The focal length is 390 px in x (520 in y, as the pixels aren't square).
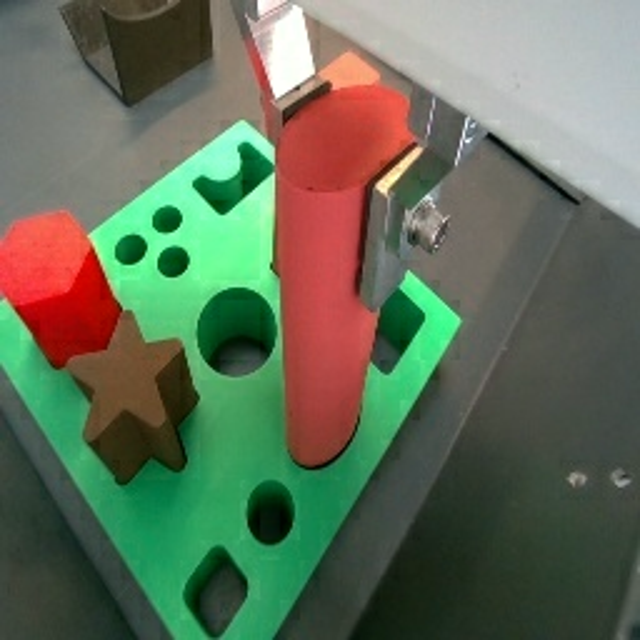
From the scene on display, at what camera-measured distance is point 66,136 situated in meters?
0.388

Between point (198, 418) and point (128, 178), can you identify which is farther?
point (128, 178)

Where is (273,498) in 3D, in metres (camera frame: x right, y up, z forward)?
(-0.025, -0.083, 0.247)

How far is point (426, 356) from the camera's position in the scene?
26.9cm

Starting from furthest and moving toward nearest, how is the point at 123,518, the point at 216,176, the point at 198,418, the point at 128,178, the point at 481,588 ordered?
the point at 128,178 > the point at 216,176 > the point at 198,418 > the point at 123,518 > the point at 481,588

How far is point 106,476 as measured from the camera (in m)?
0.215

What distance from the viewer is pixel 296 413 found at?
190mm

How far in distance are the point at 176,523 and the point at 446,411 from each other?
0.680 feet

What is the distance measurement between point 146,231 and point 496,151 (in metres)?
0.388

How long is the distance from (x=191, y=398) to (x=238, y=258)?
0.091 meters

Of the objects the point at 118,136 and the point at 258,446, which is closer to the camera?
the point at 258,446

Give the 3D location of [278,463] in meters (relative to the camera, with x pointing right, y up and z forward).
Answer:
(-0.020, -0.062, 0.229)

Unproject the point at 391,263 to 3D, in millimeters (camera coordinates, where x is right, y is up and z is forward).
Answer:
(27, 15, 133)

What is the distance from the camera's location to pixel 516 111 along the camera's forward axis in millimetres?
70

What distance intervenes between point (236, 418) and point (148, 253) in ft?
0.378

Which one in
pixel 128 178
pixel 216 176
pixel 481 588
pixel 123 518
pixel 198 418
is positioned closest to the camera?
pixel 481 588

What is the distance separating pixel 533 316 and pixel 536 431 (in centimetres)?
13.2

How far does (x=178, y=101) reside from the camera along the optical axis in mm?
428

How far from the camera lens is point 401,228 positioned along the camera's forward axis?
0.381 ft

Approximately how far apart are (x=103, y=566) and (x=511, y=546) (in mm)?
231

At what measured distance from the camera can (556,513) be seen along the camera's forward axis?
17.5cm

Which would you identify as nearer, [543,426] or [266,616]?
[266,616]

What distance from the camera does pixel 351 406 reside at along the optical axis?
0.633ft
